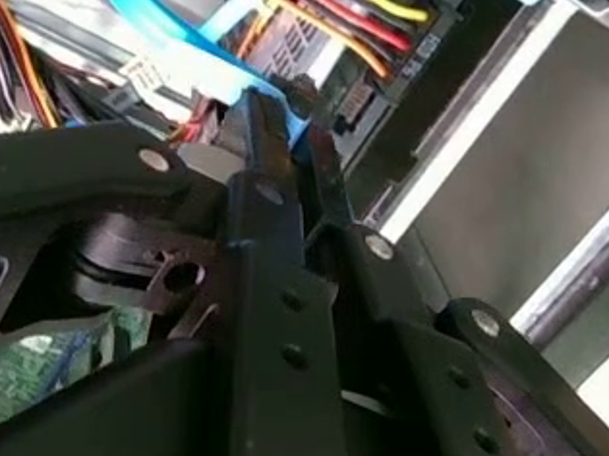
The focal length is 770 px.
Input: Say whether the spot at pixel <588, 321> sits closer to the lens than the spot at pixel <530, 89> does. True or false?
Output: True
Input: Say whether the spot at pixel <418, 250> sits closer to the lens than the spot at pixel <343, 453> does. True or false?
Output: False
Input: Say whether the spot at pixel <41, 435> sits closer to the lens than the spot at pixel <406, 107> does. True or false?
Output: True
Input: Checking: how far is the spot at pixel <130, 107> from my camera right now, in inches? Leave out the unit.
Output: 11.0
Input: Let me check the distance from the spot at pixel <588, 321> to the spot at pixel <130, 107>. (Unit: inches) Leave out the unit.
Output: 6.8
